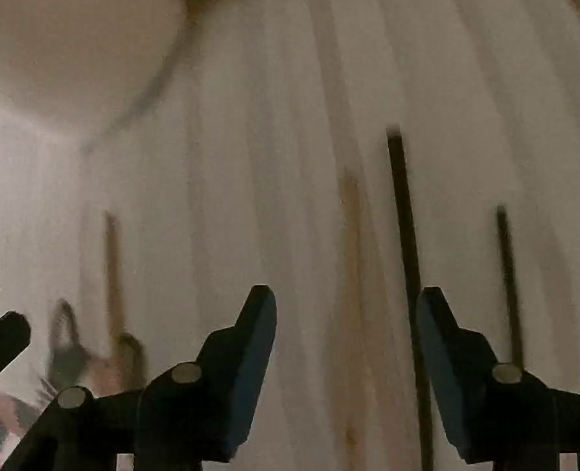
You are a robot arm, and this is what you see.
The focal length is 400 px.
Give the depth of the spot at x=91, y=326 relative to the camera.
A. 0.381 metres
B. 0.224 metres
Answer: B
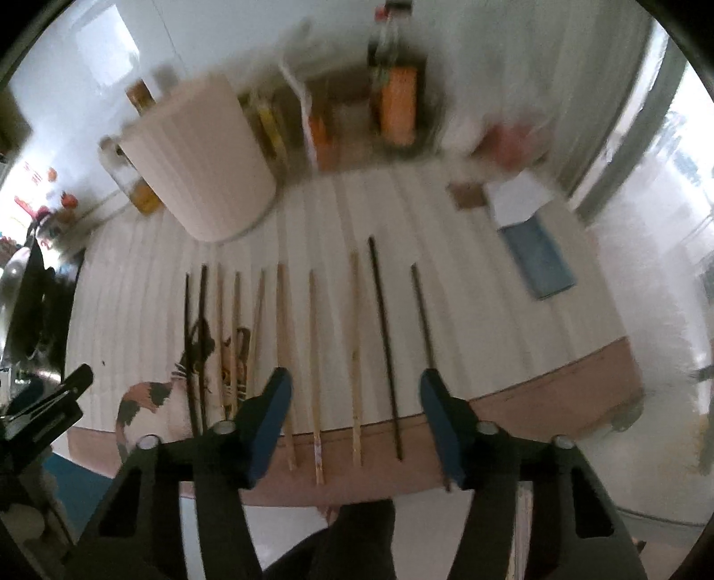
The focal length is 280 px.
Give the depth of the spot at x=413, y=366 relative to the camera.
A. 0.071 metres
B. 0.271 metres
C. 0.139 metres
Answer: B
